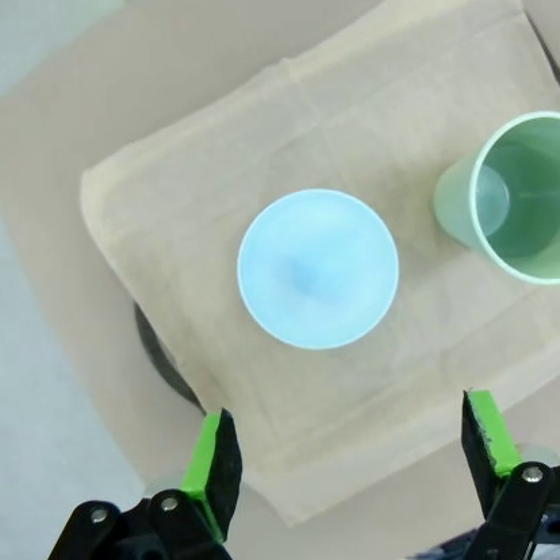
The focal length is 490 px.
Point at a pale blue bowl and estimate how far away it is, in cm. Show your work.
Location: (317, 256)
Edge pixels: (237, 269), (398, 269)
Size in pixels = 398 - 237 = 161 px
Physical size ≈ 11.8 cm
Distance from the camera = focal length · physical size / size in pixels = 490 · 11.8 / 161 = 35.9 cm
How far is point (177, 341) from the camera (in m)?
0.38
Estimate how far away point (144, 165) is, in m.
0.37
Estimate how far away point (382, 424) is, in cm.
41.3
